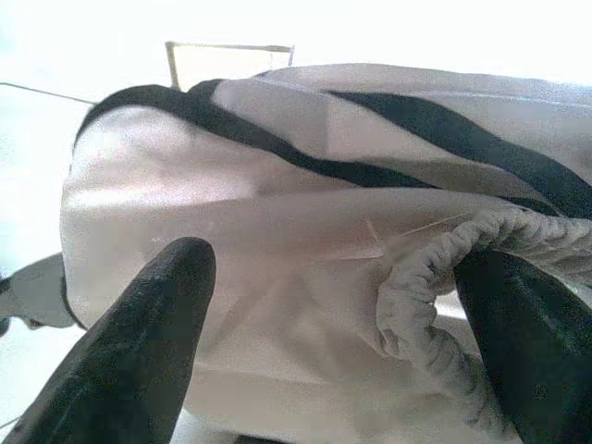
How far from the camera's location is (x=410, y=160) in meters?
0.115

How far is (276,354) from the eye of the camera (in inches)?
4.65

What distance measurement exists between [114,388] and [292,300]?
0.067 m

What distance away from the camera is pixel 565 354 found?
0.204 ft

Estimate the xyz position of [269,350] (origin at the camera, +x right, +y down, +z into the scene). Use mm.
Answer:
(-10, 40, 119)

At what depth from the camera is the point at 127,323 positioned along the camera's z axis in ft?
0.203

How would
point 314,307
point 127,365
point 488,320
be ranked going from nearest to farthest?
point 127,365
point 488,320
point 314,307

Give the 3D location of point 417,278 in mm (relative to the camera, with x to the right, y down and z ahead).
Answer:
(25, 12, 81)

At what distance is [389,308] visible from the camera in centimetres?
8.3

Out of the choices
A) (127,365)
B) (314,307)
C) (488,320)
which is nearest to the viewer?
(127,365)

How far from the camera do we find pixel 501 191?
0.362 feet

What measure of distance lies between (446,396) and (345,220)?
5.1 centimetres

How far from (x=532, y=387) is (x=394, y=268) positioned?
0.111 ft

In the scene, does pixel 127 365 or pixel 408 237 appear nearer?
pixel 127 365

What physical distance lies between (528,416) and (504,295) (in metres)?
0.023

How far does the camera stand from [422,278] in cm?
8.1

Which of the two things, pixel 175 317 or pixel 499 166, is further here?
pixel 499 166

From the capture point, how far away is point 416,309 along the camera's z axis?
0.079 meters

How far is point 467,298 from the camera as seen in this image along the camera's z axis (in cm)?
8.6

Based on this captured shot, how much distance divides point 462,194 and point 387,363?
0.158 ft

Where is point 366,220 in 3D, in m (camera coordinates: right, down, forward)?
(0.018, -0.001, 0.106)

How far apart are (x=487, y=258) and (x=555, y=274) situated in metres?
0.027

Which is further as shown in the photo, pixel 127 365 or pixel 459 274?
pixel 459 274
